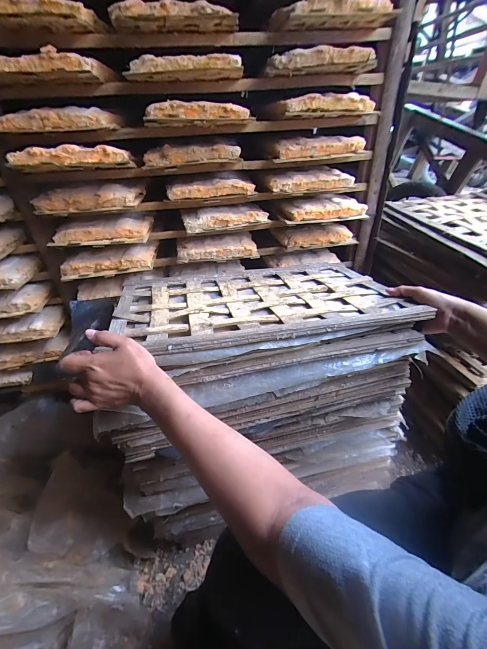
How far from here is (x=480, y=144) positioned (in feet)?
4.917

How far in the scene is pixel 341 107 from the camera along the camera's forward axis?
68.9 centimetres

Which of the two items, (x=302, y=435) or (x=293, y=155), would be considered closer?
(x=302, y=435)

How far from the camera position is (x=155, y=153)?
685mm

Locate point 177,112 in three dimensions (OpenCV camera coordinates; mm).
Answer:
(-136, -437, 612)

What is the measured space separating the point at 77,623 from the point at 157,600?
153 mm

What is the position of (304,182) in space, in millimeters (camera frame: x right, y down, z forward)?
(155, -358, 752)

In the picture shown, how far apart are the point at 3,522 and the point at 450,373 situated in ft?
3.683

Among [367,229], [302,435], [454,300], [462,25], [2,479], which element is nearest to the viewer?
[454,300]

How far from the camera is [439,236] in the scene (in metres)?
0.780

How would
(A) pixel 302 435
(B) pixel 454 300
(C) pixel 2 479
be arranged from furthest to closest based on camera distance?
(C) pixel 2 479 > (A) pixel 302 435 > (B) pixel 454 300

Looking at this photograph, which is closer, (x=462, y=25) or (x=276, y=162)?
(x=276, y=162)

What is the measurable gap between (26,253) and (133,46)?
21.08 inches

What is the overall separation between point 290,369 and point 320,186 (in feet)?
1.732

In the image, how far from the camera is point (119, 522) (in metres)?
0.717

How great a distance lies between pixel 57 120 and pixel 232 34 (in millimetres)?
399

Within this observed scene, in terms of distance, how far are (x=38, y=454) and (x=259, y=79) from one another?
111.9 centimetres

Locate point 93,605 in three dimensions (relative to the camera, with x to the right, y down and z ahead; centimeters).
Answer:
(-30.3, 56.7, 60.1)

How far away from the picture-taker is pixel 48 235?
751 millimetres

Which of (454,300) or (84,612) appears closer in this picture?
(454,300)

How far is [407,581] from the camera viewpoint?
179 mm

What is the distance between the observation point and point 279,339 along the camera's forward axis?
458 mm

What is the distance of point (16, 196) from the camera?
70.6cm
